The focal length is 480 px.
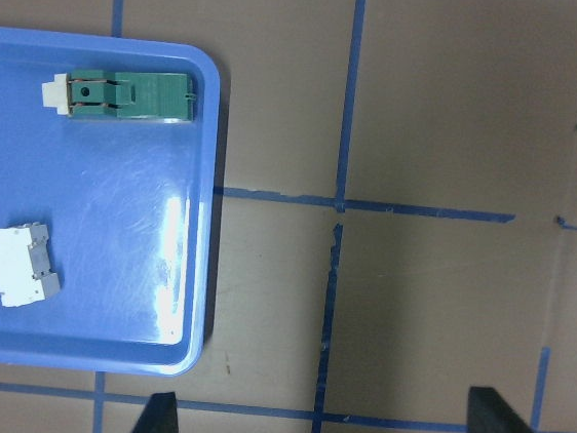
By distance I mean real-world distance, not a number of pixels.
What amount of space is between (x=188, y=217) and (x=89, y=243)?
108 mm

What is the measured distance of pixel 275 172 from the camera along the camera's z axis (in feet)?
1.622

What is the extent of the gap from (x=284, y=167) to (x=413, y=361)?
0.825 ft

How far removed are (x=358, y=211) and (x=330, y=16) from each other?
198 mm

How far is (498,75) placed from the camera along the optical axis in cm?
49.1

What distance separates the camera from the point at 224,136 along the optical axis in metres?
0.490

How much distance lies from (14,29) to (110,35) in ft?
0.283

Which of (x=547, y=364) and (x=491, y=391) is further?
(x=547, y=364)

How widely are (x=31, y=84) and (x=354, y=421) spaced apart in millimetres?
491

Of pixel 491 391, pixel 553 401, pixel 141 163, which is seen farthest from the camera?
pixel 553 401

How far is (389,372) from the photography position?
1.691 ft

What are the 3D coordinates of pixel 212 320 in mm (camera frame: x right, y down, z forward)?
(-82, 112, 507)

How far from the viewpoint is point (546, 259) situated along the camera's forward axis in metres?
0.508

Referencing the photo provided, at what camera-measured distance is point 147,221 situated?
0.494m

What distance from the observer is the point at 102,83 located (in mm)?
438

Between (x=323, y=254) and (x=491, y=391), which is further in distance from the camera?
(x=323, y=254)

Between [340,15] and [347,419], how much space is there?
1.397ft

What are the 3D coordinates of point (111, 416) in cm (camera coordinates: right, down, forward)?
(-19.5, 22.0, 51.4)

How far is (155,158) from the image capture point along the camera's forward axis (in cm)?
48.9

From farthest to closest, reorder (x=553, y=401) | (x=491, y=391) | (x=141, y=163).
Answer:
(x=553, y=401)
(x=141, y=163)
(x=491, y=391)

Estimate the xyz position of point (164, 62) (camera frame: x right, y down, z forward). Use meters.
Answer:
(-0.119, -0.149, 0.461)

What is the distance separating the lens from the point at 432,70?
0.489 metres
